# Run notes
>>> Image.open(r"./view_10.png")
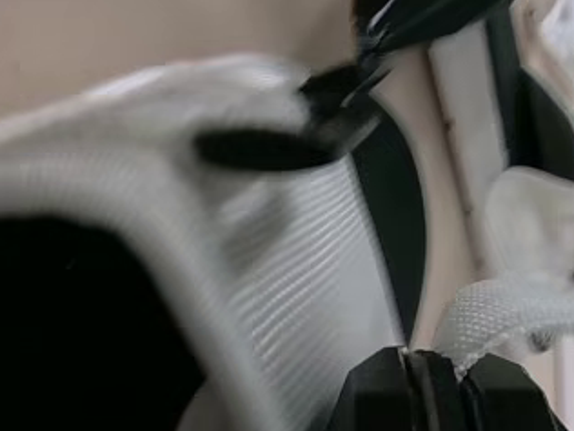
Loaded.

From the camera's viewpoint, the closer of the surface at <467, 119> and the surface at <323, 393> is the surface at <323, 393>.
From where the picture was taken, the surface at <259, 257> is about 9 cm away.
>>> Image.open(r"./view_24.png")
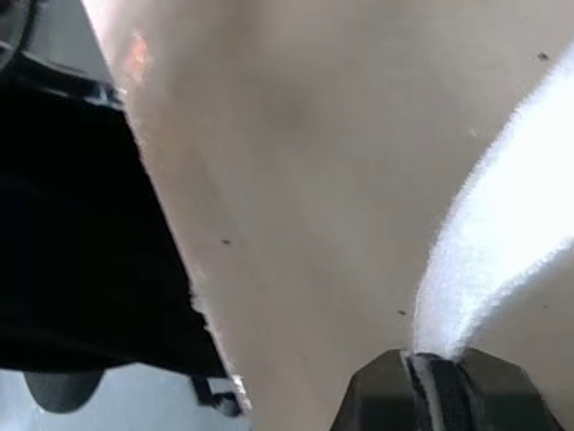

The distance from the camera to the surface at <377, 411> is 7 cm.
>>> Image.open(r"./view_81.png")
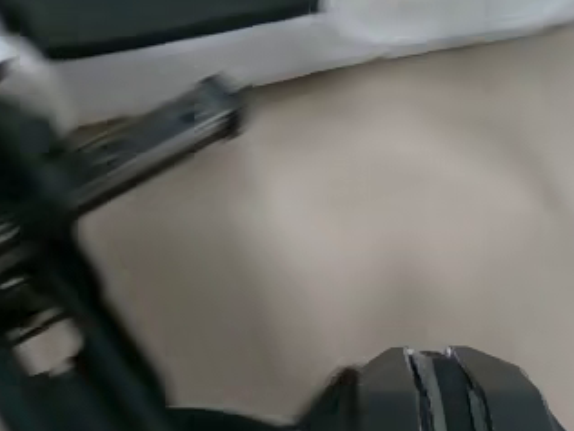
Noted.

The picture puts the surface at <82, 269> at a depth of 16 cm.
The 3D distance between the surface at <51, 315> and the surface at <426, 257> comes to 11 cm.
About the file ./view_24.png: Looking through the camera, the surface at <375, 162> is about 18 cm away.
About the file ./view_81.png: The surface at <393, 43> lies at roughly 26 cm from the camera.
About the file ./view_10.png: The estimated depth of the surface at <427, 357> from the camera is 8 cm.
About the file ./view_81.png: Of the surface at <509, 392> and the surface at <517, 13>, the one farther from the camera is the surface at <517, 13>.
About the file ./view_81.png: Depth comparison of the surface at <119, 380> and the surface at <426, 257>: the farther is the surface at <426, 257>.
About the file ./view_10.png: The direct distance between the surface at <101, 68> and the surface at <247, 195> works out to 6 cm.
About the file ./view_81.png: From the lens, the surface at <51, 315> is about 16 cm away.
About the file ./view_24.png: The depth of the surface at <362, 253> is 18 cm.
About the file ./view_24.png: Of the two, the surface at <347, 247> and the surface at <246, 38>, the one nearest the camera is the surface at <347, 247>.
